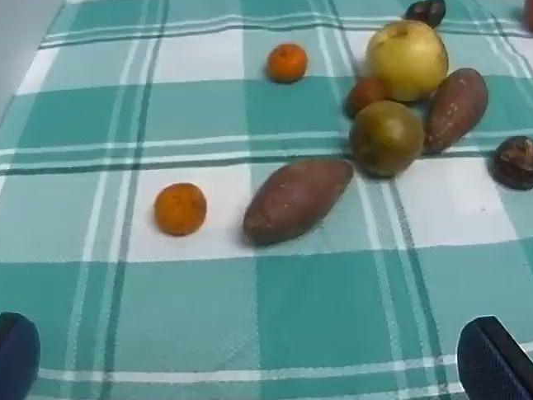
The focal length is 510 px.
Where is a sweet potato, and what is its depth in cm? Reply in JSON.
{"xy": [456, 110], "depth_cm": 33.5}
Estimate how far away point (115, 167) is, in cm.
34.7
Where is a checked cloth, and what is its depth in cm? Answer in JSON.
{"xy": [252, 369], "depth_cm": 24.3}
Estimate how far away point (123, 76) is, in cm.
42.2
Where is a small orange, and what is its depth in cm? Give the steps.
Pixel: (181, 208)
Edges: (180, 182), (180, 237)
Span in the image = 237 - 182 = 55 px
True span ≈ 3.2 cm
Distance from the camera = focal length × true span / span in the image = 510 × 3.2 / 55 = 29.7 cm
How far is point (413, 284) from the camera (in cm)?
27.1
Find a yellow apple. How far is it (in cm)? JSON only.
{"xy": [406, 60], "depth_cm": 34.9}
